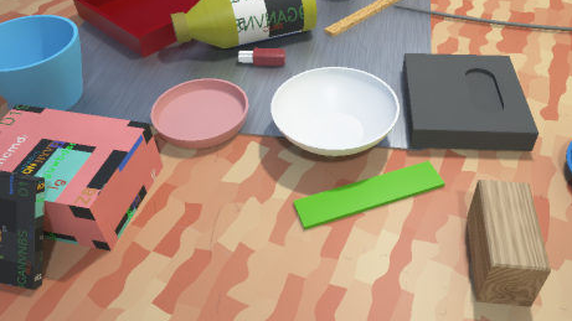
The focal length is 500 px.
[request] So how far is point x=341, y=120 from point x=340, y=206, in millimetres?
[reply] 95mm
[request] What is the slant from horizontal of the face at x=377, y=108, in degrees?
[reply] 45 deg
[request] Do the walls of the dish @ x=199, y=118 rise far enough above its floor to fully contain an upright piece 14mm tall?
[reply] no
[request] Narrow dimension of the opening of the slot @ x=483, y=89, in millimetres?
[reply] 28mm
